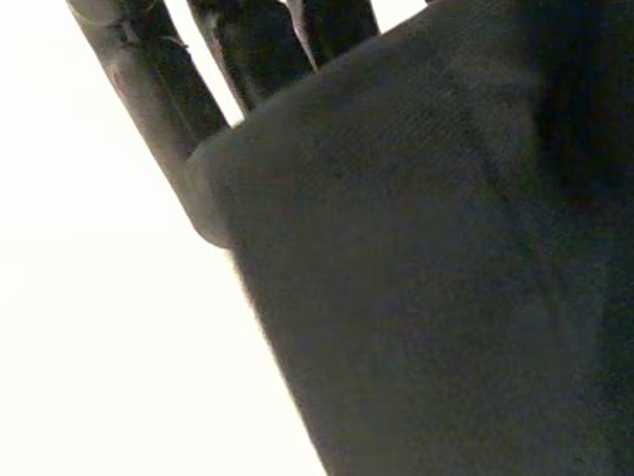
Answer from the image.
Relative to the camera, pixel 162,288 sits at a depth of 645 millimeters.
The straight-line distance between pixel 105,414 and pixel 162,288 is 121 millimeters.
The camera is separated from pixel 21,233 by 626 millimeters.
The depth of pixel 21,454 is 616 millimeters.
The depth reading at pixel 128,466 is 632 millimeters.
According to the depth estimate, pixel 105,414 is 631 millimeters from the camera.
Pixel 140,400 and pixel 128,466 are 59 millimeters apart.
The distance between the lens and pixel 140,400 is 636 millimeters.
